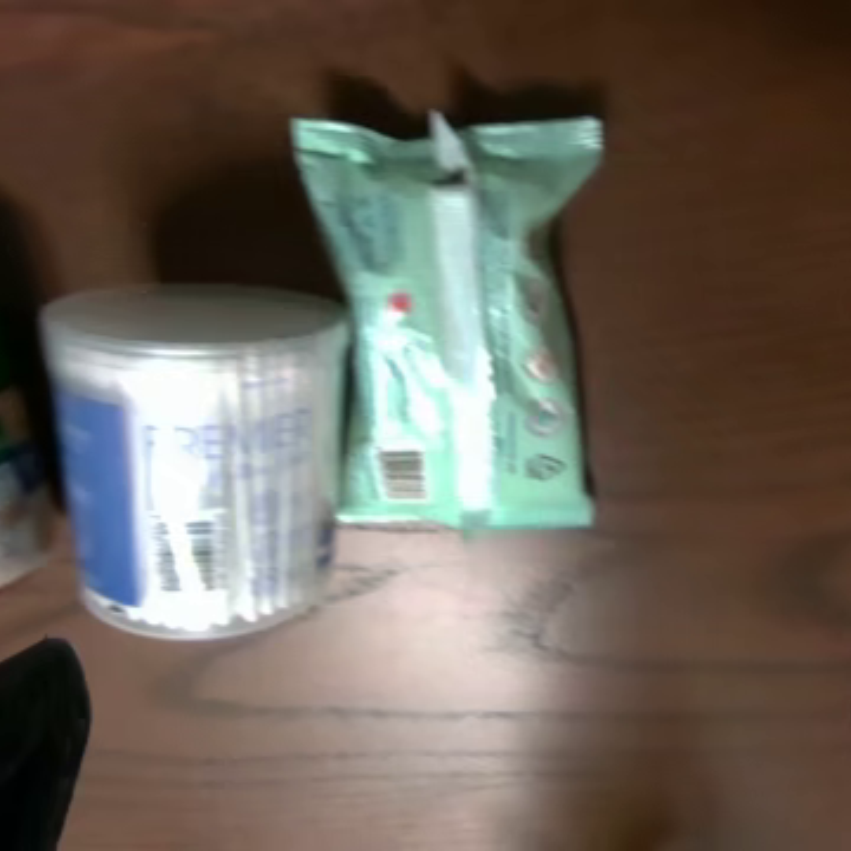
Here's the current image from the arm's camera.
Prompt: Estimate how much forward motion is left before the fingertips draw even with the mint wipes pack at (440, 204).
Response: 13.8 cm

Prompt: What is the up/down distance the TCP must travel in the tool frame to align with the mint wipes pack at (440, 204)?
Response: 3.9 cm up

